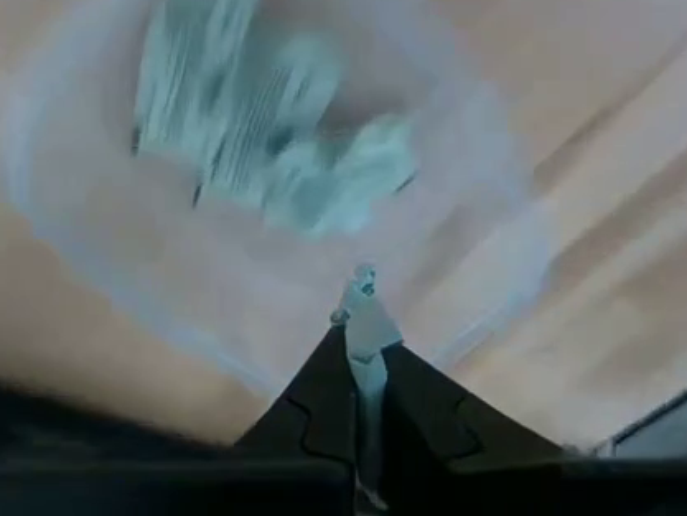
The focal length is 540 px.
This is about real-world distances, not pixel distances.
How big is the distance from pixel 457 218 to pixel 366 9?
86mm

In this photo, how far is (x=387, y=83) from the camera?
16.1 centimetres

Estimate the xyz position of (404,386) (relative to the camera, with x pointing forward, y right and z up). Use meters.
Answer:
(0.079, 0.009, -0.019)

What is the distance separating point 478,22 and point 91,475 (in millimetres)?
158

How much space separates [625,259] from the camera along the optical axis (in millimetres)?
244

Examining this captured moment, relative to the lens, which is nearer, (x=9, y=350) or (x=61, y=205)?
(x=61, y=205)

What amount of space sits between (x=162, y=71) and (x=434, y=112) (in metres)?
0.084

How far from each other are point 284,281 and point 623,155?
0.134 meters

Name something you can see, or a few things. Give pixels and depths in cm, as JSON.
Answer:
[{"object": "pale sachet", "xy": [363, 320], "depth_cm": 10.6}]

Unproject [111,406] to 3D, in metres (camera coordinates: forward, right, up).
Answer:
(0.215, -0.097, -0.062)

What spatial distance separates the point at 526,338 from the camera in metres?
0.262

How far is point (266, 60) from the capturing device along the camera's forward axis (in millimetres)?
138

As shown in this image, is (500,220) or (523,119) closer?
(523,119)

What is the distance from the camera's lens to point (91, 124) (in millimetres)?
143

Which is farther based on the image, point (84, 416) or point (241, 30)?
point (84, 416)

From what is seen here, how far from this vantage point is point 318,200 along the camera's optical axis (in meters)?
0.170

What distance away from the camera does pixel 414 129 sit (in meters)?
0.174

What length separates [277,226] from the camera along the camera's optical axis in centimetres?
18.0
